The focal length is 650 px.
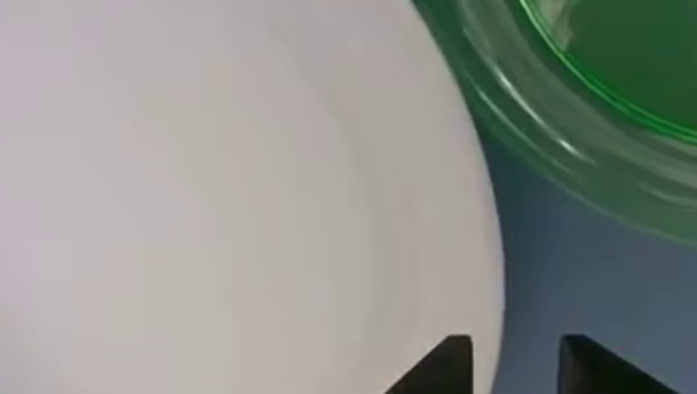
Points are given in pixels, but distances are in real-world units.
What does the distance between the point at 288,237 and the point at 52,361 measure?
0.09m

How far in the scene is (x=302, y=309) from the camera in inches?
6.70

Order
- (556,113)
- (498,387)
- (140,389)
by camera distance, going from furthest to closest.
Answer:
(140,389) → (498,387) → (556,113)

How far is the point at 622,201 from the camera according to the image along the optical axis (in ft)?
0.45

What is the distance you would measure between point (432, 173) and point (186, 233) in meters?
0.07

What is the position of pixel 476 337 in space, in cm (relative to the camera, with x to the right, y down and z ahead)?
(3.0, 3.3, 14.9)

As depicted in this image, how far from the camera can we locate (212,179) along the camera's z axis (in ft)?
0.56

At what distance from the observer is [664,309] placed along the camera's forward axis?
0.463ft

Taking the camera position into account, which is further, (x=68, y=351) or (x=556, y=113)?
(x=68, y=351)

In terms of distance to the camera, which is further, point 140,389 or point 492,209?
point 140,389

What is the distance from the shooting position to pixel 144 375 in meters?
0.20

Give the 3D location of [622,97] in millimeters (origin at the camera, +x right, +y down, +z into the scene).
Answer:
(58, -21, 132)

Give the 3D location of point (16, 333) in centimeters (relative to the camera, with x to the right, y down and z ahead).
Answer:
(-9.7, 4.1, 20.8)

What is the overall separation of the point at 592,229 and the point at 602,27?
0.04m

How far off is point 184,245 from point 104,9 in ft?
0.19

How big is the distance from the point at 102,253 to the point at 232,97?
6.1 cm

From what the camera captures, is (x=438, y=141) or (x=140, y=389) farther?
(x=140, y=389)

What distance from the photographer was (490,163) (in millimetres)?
146

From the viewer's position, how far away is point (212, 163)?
0.554 feet

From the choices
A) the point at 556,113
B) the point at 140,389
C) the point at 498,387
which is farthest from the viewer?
the point at 140,389

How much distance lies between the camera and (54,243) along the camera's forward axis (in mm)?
194

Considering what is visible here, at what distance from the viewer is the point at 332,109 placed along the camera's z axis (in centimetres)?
15.3
